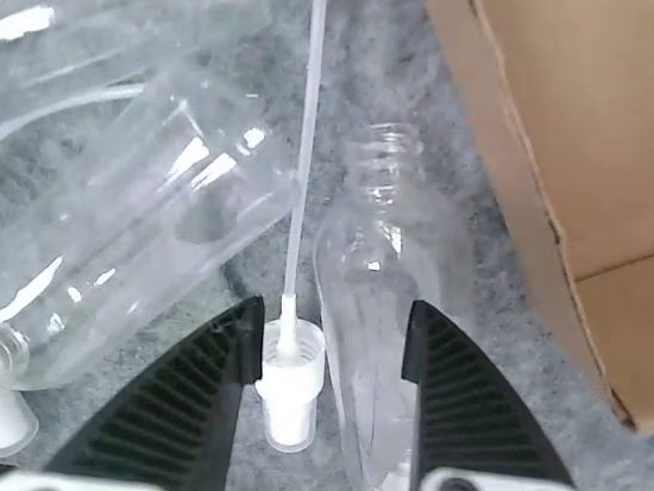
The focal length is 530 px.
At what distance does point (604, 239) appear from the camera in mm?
165

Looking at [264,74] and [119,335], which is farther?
[119,335]

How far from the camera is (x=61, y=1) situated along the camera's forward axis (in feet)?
0.45

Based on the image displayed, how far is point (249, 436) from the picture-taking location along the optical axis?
0.641 ft

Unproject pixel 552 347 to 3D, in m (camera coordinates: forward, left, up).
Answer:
(0.184, -0.076, -0.034)

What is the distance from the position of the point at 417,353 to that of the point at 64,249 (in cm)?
11.3

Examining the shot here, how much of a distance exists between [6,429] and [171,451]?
0.13m

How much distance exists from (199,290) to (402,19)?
0.10 metres

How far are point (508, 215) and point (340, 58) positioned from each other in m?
0.06

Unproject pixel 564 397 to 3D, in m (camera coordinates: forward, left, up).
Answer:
(0.192, -0.083, -0.053)

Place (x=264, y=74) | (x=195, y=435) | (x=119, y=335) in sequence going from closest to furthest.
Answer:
1. (x=195, y=435)
2. (x=264, y=74)
3. (x=119, y=335)

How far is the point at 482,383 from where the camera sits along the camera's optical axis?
10.4cm

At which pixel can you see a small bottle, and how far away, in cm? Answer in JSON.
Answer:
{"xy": [383, 290], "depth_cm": 16.6}

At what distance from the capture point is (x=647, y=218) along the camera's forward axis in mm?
163

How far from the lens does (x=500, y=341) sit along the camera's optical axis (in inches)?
7.17

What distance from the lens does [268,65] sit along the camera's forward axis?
0.14 meters

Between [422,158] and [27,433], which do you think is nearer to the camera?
[422,158]

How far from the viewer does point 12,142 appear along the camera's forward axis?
15.2cm
